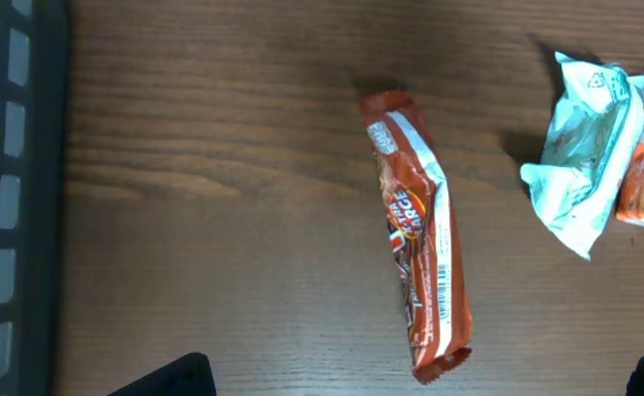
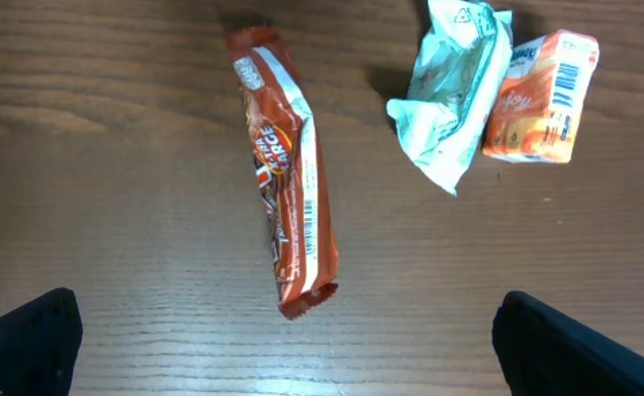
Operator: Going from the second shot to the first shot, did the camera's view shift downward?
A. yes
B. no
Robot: B. no
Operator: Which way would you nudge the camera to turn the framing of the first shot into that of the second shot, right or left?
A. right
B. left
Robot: A. right
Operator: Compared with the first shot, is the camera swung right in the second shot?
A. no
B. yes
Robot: B. yes
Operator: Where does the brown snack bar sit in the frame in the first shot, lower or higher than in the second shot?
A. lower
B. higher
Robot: A. lower
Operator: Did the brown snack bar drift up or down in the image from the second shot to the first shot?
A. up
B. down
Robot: B. down
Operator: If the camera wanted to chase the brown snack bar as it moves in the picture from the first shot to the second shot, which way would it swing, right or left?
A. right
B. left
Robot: B. left
